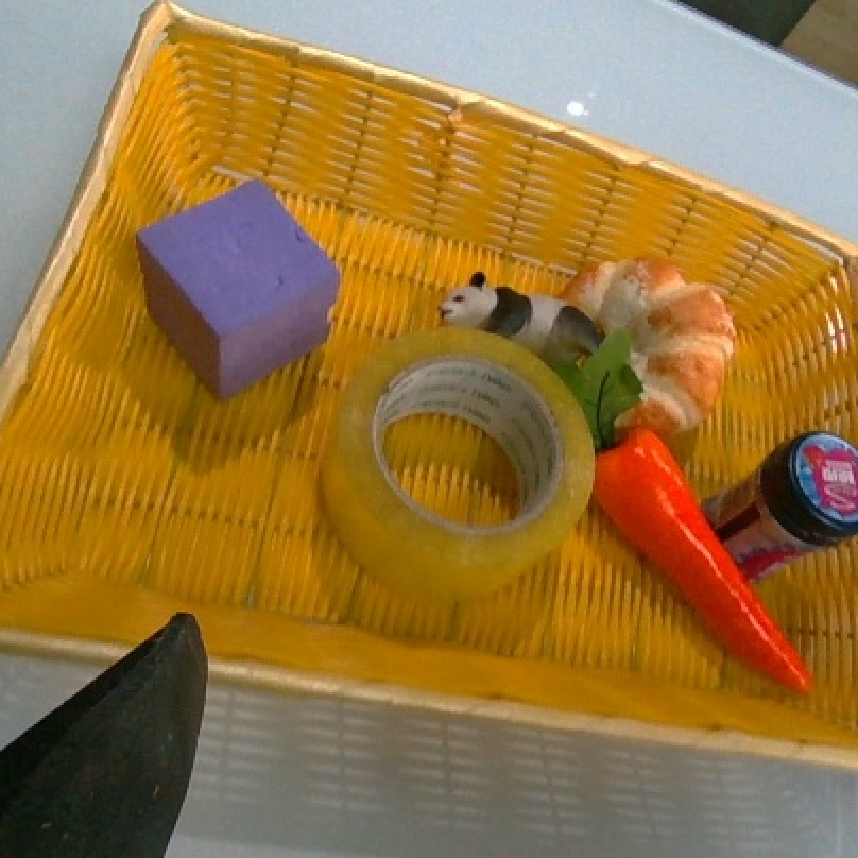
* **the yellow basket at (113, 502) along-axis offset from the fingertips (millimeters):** 212
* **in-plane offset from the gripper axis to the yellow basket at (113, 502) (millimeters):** left: 148, down: 112
